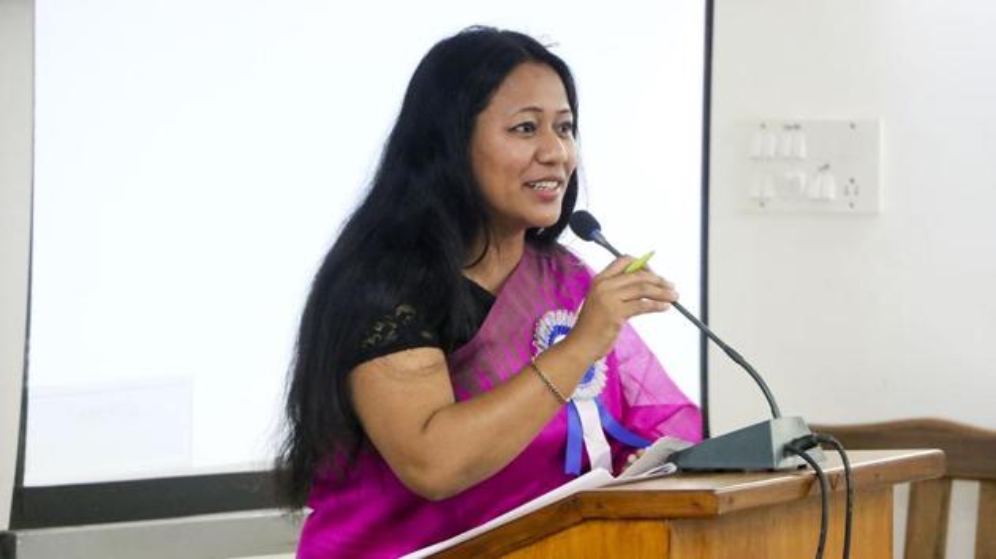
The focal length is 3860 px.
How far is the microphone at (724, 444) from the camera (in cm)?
408.6
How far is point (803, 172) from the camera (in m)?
5.478
